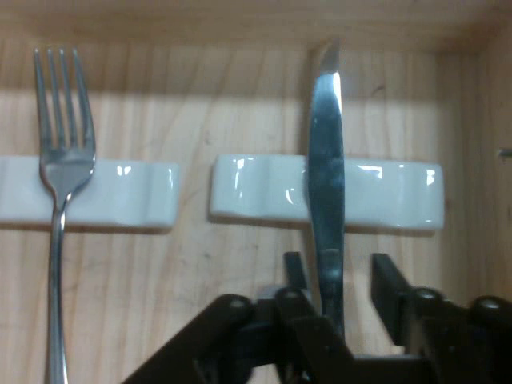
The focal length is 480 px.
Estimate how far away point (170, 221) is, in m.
0.23
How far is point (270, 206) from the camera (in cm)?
22.9
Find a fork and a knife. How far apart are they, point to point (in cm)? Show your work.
Fork: pixel (60, 160), depth ≈ 23.1 cm
Knife: pixel (327, 177), depth ≈ 22.9 cm
Gap across the image ≈ 12.7 cm
Depth gap = 23.1 - 22.9 = 0.2 cm
Straight-line distance = √(gap across the image² + depth gap²) = √(12.7² + 0.2²) = 12.7 cm
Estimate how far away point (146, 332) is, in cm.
22.3
